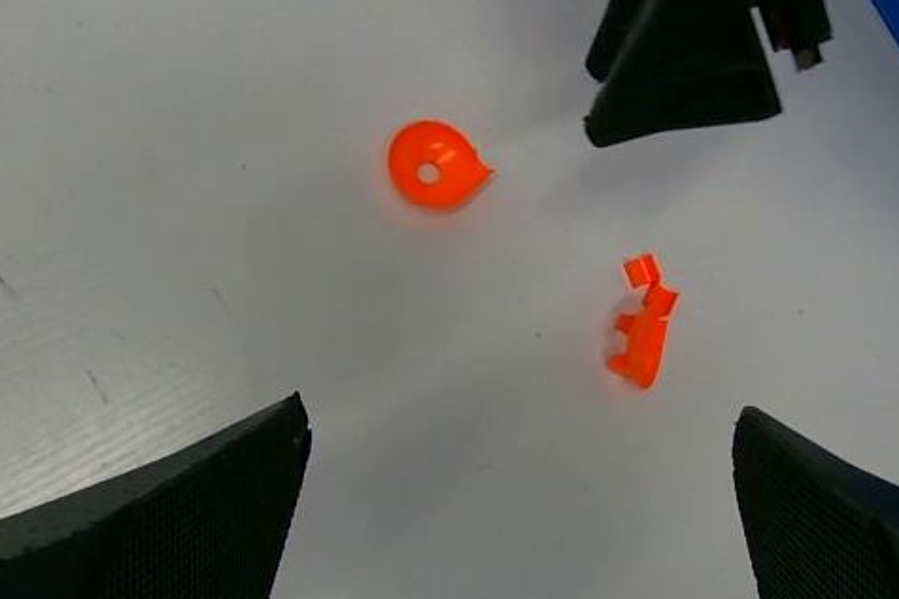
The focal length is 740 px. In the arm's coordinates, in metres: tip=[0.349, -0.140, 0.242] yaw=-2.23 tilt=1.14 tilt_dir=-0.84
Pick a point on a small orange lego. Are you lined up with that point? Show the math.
Small orange lego: pixel (437, 169)
Going straight down, the gripper lands at: (365, 461)
Gap right in the image ~ 0.024 m
Gap up in the image ~ 0.149 m
Image right, in the arm's axes = (cos(yaw), sin(yaw)) = (cos(-2.23), sin(-2.23)) = (-0.612, -0.790)
Image up, in the arm's axes = (-sin(yaw), cos(yaw)) = (0.790, -0.612)
Move = gap right * image right + gap up * image up = 0.024 * (-0.612, -0.790) + 0.149 * (0.790, -0.612) = (0.103, -0.110) m
Goal = tip + move = (0.349, -0.140) + (0.103, -0.110) = (0.452, -0.250) m
Distance to move = sqrt(0.103**2 + (-0.110)**2) = 0.151 m
Lined up (within 0.02 m)? 0.151 >= 0.02, so no
